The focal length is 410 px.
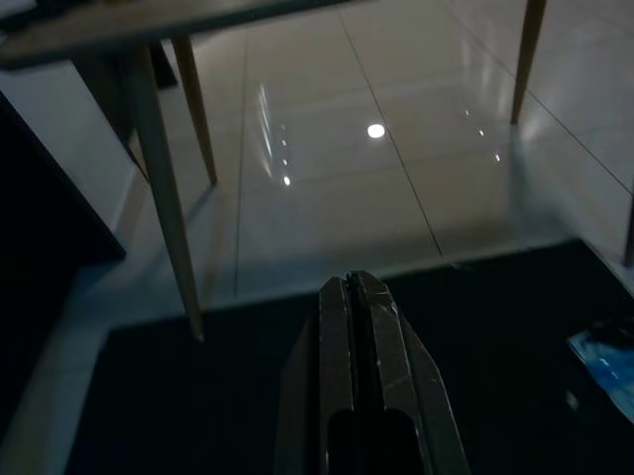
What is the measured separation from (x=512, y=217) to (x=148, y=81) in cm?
91.9

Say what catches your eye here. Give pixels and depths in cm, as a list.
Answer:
- wrapper [606,363]: 79.5 cm

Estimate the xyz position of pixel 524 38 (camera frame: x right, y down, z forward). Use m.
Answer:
(0.553, -0.533, 1.093)

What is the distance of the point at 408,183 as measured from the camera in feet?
4.017

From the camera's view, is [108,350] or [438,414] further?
[108,350]

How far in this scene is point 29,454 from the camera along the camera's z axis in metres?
0.866

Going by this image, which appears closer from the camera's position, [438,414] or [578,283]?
[438,414]

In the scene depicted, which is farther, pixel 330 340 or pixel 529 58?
pixel 529 58

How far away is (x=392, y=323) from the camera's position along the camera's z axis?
0.079 m

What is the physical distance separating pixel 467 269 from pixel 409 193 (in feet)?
1.023

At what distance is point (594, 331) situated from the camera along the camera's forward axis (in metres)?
0.838

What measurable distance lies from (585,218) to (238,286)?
915mm

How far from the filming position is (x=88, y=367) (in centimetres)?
97.4

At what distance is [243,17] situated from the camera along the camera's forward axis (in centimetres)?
48.6

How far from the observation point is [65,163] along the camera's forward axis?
3.317ft

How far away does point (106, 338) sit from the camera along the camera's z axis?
40.14 inches

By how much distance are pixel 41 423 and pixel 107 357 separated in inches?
7.06

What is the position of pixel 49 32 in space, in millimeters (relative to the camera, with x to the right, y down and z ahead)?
(-359, -270, 540)
